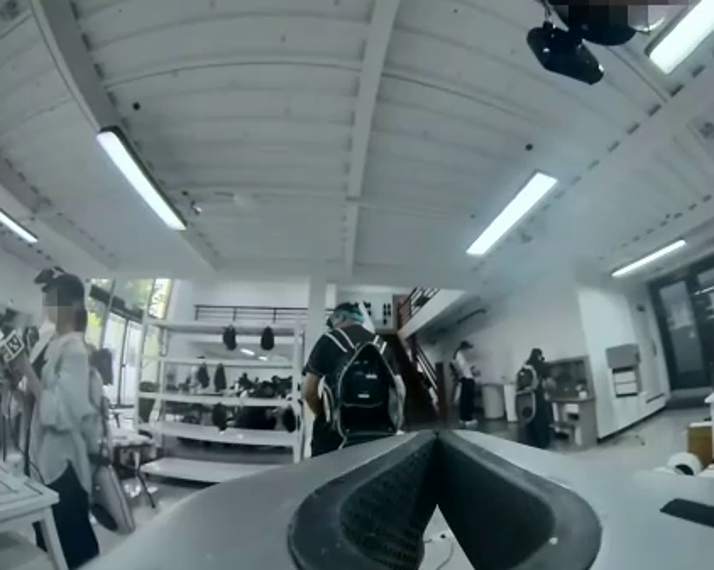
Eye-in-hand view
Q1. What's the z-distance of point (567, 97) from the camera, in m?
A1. about 1.129 m

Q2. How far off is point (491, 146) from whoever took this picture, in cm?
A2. about 168.2 cm

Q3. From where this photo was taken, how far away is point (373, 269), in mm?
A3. about 3750 mm

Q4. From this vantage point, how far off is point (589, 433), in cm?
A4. about 207.4 cm

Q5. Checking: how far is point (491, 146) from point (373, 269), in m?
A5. about 2.375 m

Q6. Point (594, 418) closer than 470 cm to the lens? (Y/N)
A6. Y

